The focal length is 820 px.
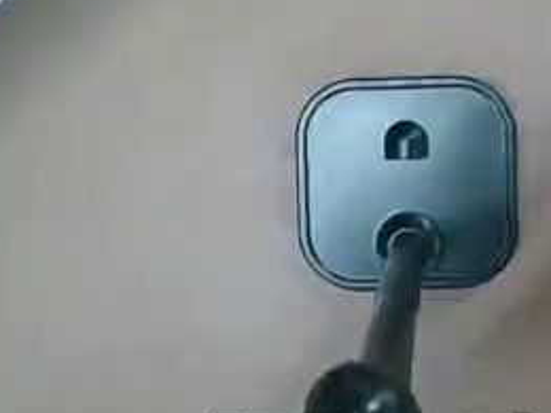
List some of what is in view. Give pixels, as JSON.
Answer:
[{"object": "pole", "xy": [395, 297]}]

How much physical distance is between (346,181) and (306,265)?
0.059 meters

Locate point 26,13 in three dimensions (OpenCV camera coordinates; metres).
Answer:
(-0.144, -0.114, 0.517)

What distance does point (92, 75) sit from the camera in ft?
1.675

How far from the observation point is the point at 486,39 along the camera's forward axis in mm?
464

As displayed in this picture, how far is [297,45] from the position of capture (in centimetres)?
48.6

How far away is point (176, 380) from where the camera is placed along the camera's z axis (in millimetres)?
510

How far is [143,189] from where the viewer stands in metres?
0.508

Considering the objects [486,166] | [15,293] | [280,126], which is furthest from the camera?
[15,293]

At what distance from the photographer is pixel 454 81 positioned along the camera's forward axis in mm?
451

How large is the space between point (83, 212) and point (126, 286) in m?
0.051

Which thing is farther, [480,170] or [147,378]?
[147,378]

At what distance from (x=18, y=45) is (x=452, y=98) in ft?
0.852

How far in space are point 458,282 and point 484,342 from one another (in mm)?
44

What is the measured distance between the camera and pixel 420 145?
0.457 metres

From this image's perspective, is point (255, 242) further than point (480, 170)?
Yes

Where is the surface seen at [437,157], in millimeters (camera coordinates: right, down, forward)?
(91, -28, 456)

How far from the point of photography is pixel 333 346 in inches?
19.30
